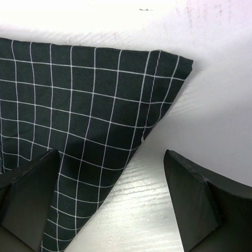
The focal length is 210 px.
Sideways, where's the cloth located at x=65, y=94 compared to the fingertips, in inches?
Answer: Left: 1.3 in.
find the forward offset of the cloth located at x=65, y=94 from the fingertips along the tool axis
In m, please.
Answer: 0.034 m.
